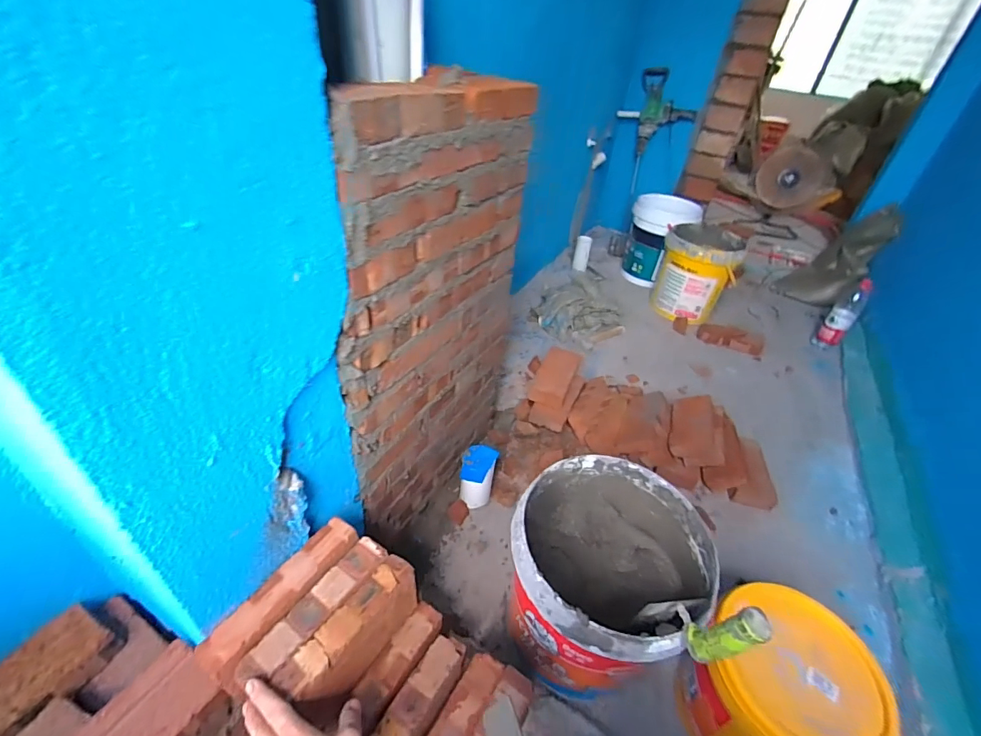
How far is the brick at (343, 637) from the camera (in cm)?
57.3
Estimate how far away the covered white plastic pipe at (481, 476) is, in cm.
106.3
